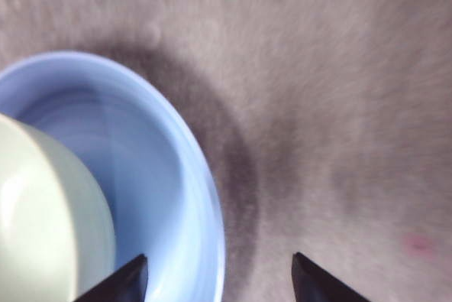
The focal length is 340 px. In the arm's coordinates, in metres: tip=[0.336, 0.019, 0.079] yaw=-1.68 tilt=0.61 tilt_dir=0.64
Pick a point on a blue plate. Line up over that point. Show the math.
Blue plate: pixel (175, 191)
Going straight down, the gripper lands at: (264, 248)
Error right in the image ≈ -0.050 m
Error up in the image ≈ 0.029 m
Image right, in the arm's axes = (cos(yaw), sin(yaw)) = (cos(-1.68), sin(-1.68)) = (-0.109, -0.994)
Image up, in the arm's axes = (-sin(yaw), cos(yaw)) = (0.994, -0.109)
Move = error right × image right + error up × image up = -0.050 × (-0.109, -0.994) + 0.029 × (0.994, -0.109) = (0.034, 0.047) m
New position = tip + move = (0.336, 0.019) + (0.034, 0.047) = (0.370, 0.066) m
Length of the move = √(0.034² + 0.047²) = 0.058 m
Lined up before the move (within 0.02 m)? 0.058 ≥ 0.02, so no
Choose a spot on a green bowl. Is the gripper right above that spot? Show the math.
Green bowl: pixel (22, 228)
Going straight down, the gripper lands at: (264, 248)
Error right in the image ≈ -0.145 m
Error up in the image ≈ 0.005 m
Image right, in the arm's axes = (cos(yaw), sin(yaw)) = (cos(-1.68), sin(-1.68)) = (-0.109, -0.994)
Image up, in the arm's axes = (-sin(yaw), cos(yaw)) = (0.994, -0.109)
Move = error right × image right + error up × image up = -0.145 × (-0.109, -0.994) + 0.005 × (0.994, -0.109) = (0.021, 0.144) m
New position = tip + move = (0.336, 0.019) + (0.021, 0.144) = (0.357, 0.163) m
Length of the move = √(0.021² + 0.144²) = 0.146 m
Lined up (within 0.02 m)? 0.146 ≥ 0.02, so no
